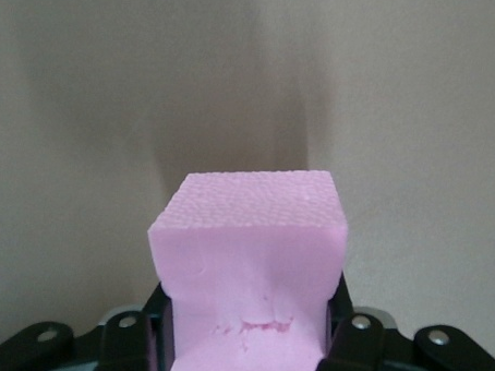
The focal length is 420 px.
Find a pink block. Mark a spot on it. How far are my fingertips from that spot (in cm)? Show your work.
Where the fingertips would meet: pixel (254, 300), depth ≈ 16.4 cm
Pink block: pixel (248, 244), depth ≈ 12.1 cm
Forward = object depth - fingertip depth = 12.1 - 16.4 = -4.3 cm
Right of the fingertips ≈ 0.1 cm
Down from the fingertips ≈ -3.3 cm
Distance = sqrt(forward^2 + right^2 + down^2) = sqrt((-4.3)^2 + 0.1^2 + (-3.3)^2) = 5.4 cm
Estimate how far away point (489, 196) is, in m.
0.218
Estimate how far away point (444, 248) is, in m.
0.222
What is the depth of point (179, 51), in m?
0.201
